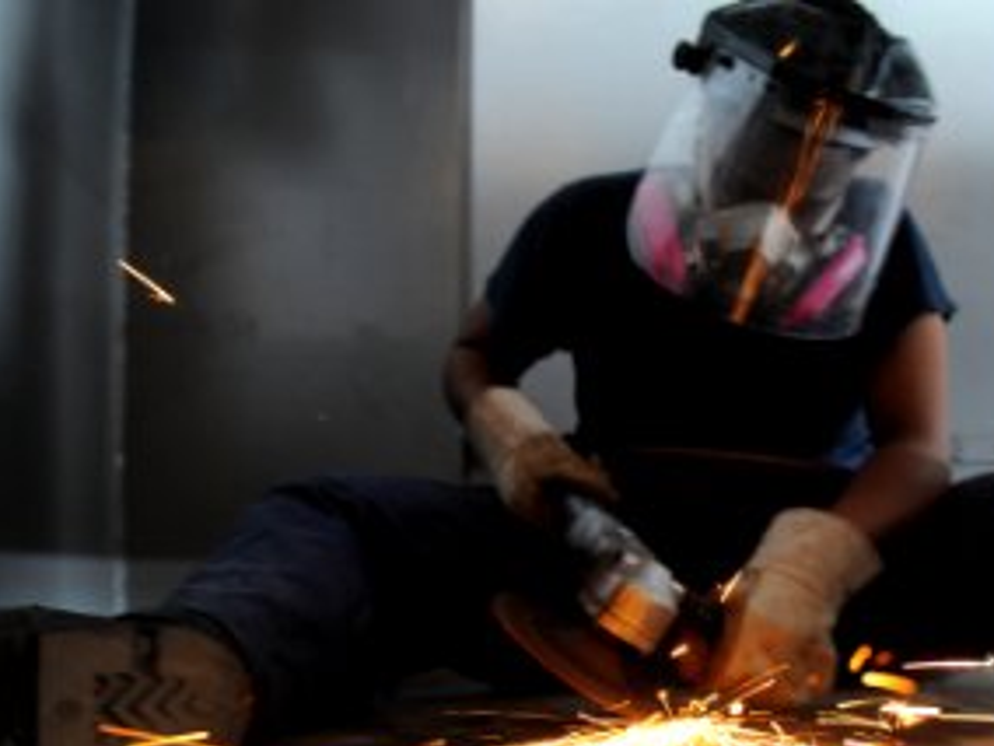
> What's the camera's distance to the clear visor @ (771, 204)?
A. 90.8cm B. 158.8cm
B
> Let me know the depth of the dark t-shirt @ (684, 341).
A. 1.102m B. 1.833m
B
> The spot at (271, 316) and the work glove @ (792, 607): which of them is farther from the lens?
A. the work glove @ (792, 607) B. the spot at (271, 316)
B
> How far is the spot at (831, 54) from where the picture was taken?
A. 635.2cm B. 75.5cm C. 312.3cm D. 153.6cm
D
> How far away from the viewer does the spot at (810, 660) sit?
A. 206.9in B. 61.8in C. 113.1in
B
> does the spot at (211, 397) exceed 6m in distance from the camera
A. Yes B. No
B
